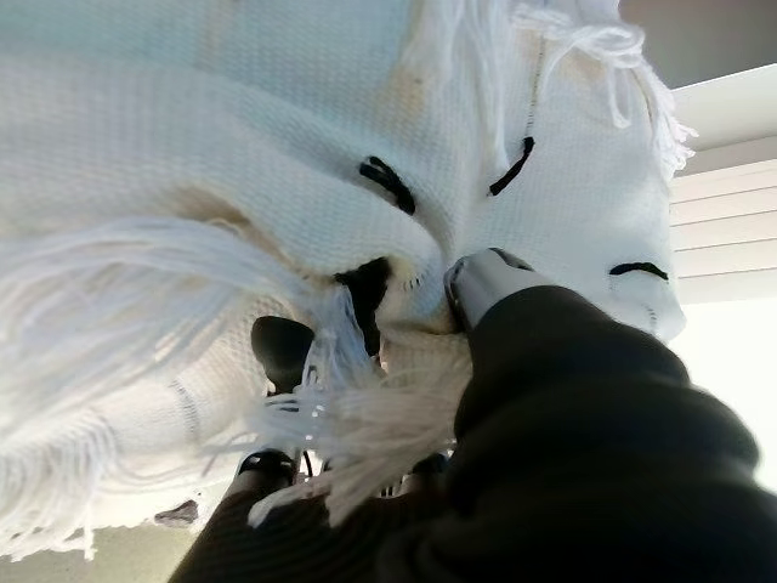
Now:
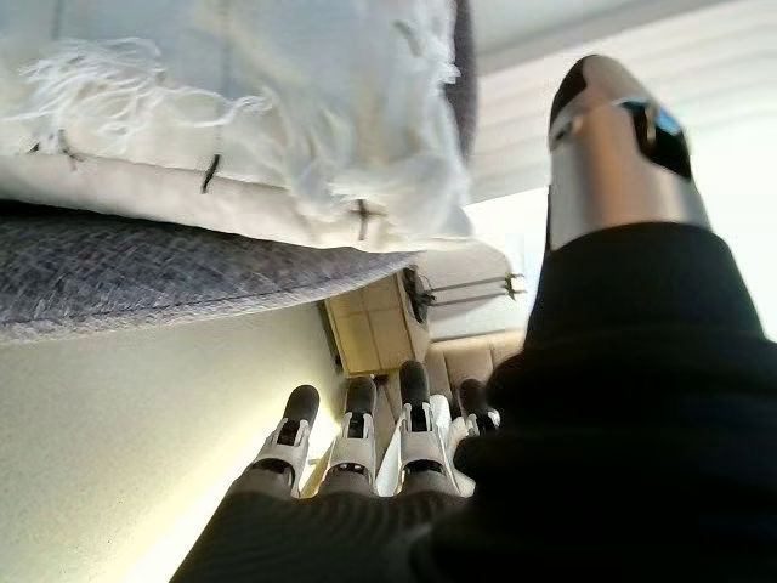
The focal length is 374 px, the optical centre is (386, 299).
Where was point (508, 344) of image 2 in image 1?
hidden
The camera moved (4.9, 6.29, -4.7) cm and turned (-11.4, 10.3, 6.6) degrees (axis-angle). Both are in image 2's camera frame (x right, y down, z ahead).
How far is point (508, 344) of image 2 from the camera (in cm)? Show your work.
Same point in image 1: hidden, so can't triangulate
Depth ≈ 175.6 cm
